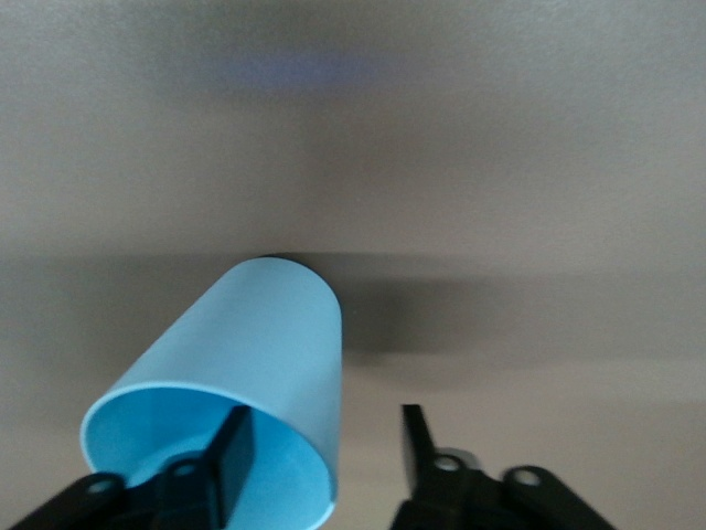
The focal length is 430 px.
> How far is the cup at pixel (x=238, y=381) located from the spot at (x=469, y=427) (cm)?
~15.4 centimetres
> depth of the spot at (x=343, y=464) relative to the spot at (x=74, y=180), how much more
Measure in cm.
~8.0 centimetres
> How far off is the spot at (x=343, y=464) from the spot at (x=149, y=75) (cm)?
~22.2 centimetres
